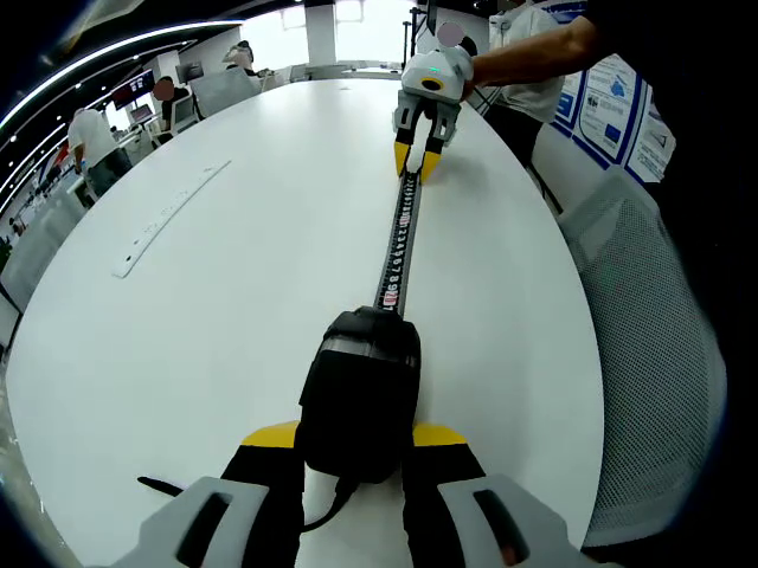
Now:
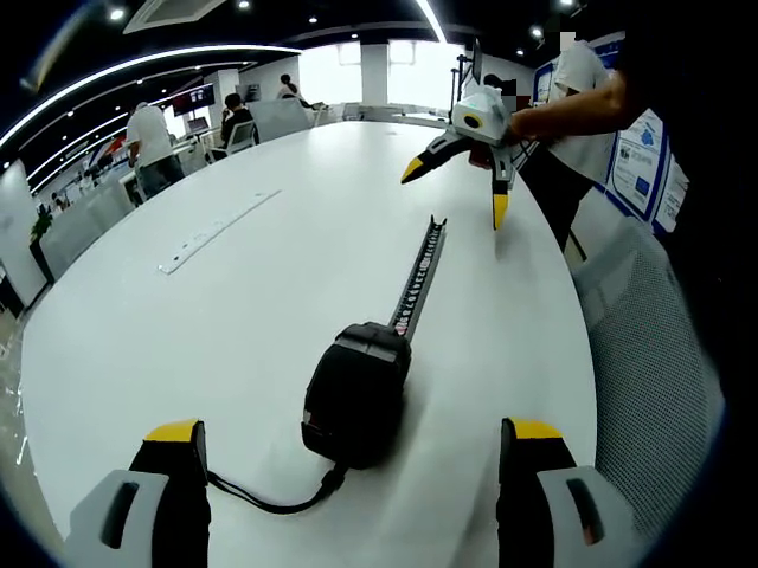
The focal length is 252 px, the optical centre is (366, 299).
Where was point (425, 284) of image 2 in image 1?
[409, 243]
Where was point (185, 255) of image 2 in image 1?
[137, 252]
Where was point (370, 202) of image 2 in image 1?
[330, 160]
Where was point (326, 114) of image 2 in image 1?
[272, 79]
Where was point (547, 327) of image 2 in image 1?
[541, 279]
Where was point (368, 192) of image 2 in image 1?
[327, 149]
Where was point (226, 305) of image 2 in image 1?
[188, 302]
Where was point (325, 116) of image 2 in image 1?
[271, 82]
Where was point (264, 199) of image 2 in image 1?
[214, 173]
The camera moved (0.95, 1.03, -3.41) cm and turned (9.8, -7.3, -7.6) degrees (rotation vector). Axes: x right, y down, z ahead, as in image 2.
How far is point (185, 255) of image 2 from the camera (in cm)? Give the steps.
Same point in image 1: (137, 252)
Lens distortion: too large to triangulate
Estimated depth ≈ 32.7 cm
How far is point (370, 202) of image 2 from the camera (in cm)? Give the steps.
Same point in image 1: (330, 160)
Lens distortion: too large to triangulate
Estimated depth ≈ 42.4 cm
